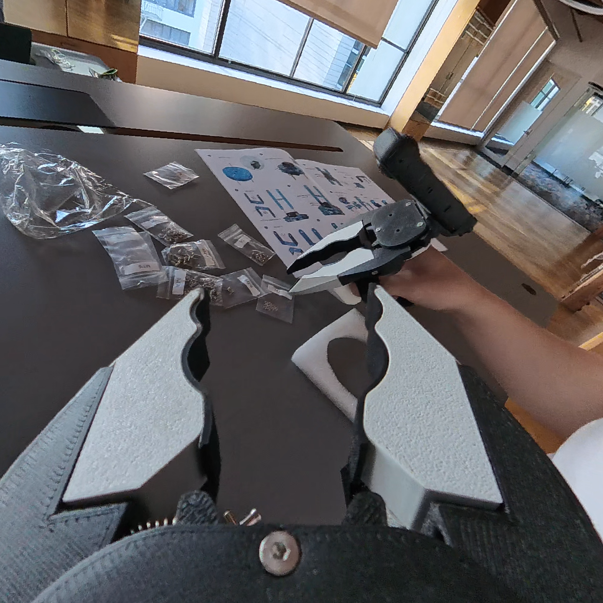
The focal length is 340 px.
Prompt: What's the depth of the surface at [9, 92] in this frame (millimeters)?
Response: 424

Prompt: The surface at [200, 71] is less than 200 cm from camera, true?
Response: no

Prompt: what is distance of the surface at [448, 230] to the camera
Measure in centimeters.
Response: 33.9

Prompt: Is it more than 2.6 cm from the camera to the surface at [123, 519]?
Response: yes

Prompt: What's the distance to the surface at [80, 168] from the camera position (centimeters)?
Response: 37.0

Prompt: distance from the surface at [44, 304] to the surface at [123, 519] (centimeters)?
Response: 25.9

